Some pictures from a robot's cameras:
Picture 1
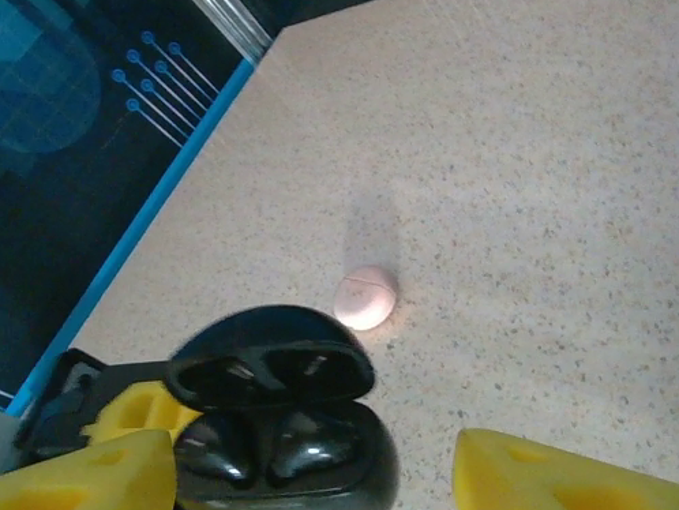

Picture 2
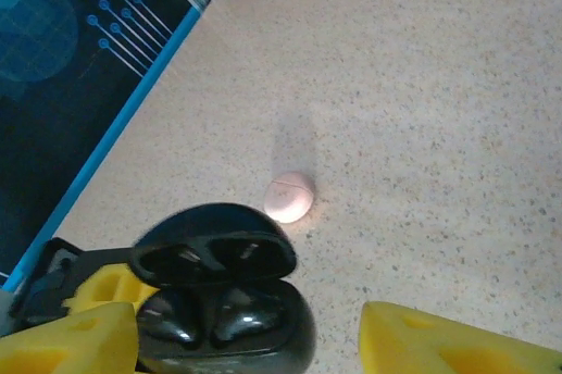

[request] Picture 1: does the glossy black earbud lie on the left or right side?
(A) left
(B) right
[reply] (A)
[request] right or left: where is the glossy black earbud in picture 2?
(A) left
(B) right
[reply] (A)
